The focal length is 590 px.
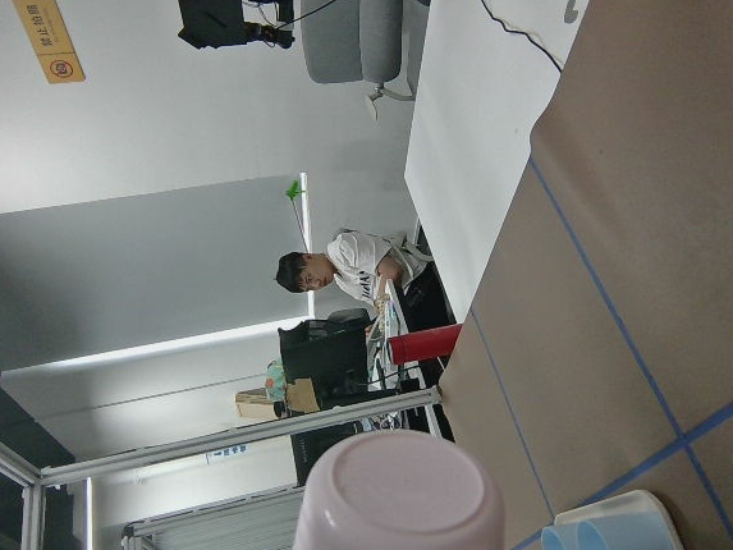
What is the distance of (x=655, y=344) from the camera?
0.596 m

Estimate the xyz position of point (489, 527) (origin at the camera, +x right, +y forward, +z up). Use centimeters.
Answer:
(3.2, 15.3, -6.6)

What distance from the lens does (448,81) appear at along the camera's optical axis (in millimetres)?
1320

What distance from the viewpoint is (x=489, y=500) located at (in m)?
0.158

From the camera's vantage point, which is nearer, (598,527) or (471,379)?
(598,527)

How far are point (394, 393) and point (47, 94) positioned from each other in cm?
202.4

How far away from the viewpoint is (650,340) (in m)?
0.602

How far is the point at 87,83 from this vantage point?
2665mm

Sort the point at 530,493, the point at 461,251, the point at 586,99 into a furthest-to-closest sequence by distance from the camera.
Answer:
the point at 461,251, the point at 530,493, the point at 586,99

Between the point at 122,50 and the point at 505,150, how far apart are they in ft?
6.957

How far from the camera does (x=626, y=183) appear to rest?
59.7 centimetres

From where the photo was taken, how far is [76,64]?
8.482ft

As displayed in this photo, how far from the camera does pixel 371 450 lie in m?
0.166

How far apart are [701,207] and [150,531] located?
1.891 metres

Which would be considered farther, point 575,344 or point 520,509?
point 520,509

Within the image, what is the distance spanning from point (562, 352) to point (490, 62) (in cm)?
58.2

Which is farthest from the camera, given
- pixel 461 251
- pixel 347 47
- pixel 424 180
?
pixel 347 47

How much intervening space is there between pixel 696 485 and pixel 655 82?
1.277 feet

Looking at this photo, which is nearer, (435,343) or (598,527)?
(598,527)

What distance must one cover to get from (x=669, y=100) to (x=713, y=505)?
38.1 centimetres

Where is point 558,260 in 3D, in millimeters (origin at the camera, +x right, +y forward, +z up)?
(249, 761, 19)

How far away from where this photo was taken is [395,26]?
250.1cm

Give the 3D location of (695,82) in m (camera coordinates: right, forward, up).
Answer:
(0.274, 0.484, 0.161)
